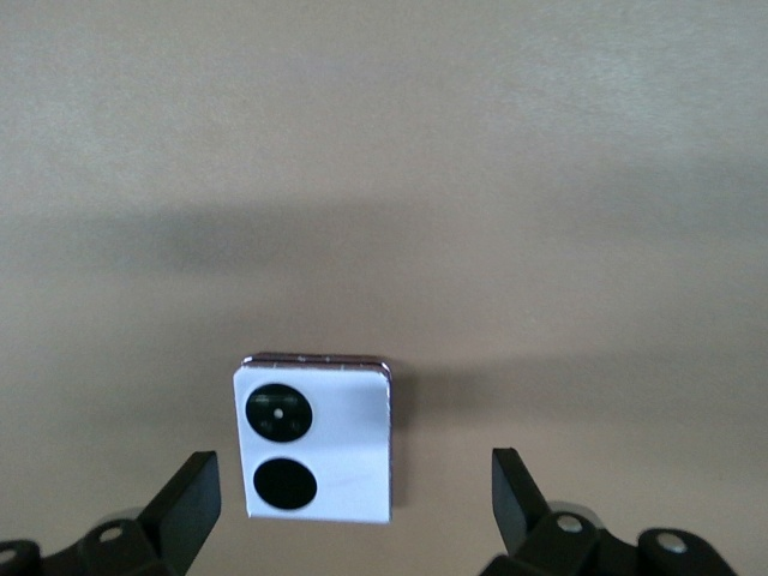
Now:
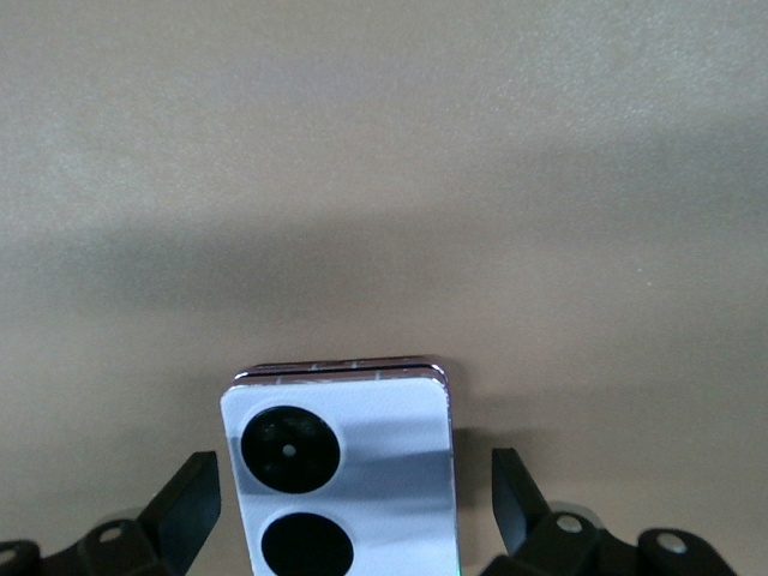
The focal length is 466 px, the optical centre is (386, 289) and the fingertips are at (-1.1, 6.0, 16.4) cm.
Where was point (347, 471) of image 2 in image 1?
[316, 433]
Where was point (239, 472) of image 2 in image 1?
[242, 425]
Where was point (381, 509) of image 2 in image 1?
[337, 461]
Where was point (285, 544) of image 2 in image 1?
[270, 478]
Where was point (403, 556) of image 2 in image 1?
[351, 494]
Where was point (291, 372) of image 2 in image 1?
[283, 360]
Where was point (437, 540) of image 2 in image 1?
[375, 484]
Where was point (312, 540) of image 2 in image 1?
[289, 477]
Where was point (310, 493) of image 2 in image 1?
[290, 443]
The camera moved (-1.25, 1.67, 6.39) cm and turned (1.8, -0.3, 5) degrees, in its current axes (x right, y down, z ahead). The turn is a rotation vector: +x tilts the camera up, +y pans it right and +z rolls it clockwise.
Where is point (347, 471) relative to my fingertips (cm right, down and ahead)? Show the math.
Same point in image 1: (316, 433)
Lens distortion: small
Corrected for the turn = (316, 433) rotated by (-1.8, 0.3, -5) degrees = (331, 455)
Shift in x = 331 − 347 = -16 px
Pixels from centre = 331 − 386 = -55 px
Depth = (focal length × move right − pixels from centre × move ahead) ÷ shift = (466 × (-1.25) − (-55) × 6.39) ÷ (-16) = (-582.5 − (-351.45)) ÷ (-16) = -231.05 ÷ (-16) = 14.4 cm
Right of the camera = (x − centre x) × depth ÷ focal length = (347 − 386) × 14.4 ÷ 466 = -1.2 cm
Down from the camera = (y − centre y) × depth ÷ focal length = (471 − 289) × 14.4 ÷ 466 = 5.6 cm
From the fingertips = (right, down, depth) − fingertips = (-1.2, 5.6, 14.4) − (-1.1, 6.0, 16.4) = (-0.1, -0.4, -2.0) cm
Between the fingers? yes
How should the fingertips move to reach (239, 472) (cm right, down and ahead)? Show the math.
Same point in image 1: (242, 425)
Lens distortion: small
Corrected for the turn = (242, 425) rotated by (-1.8, 0.3, -5) degrees = (256, 453)
Shift in y = 453 − 472 = -19 px
Pixels from centre = 453 − 289 = 164 px
Depth = (focal length × move down − pixels from centre × move ahead) ÷ shift = (466 × 1.67 − 164 × 6.39) ÷ (-19) = (778.22 − 1047.96) ÷ (-19) = -269.74 ÷ (-19) = 14.2 cm
Right of the camera = (x − centre x) × depth ÷ focal length = (239 − 386) × 14.2 ÷ 466 = -4.5 cm
Down from the camera = (y − centre y) × depth ÷ focal length = (472 − 289) × 14.2 ÷ 466 = 5.6 cm
From the fingertips = (right, down, depth) − fingertips = (-4.5, 5.6, 14.2) − (-1.1, 6.0, 16.4) = (-3.4, -0.4, -2.2) cm
Between the fingers? maybe
